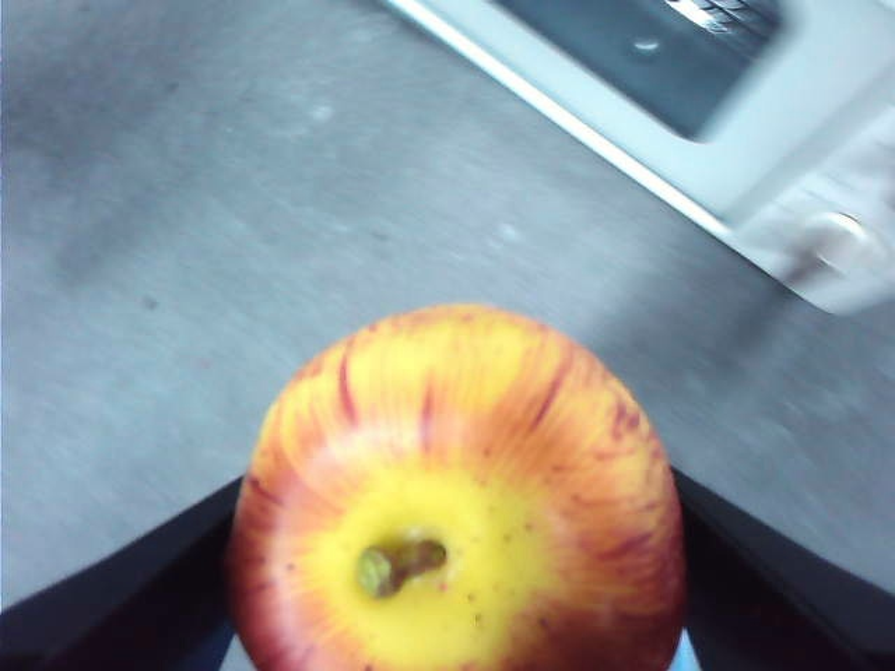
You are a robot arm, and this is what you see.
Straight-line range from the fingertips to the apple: 47 millimeters.
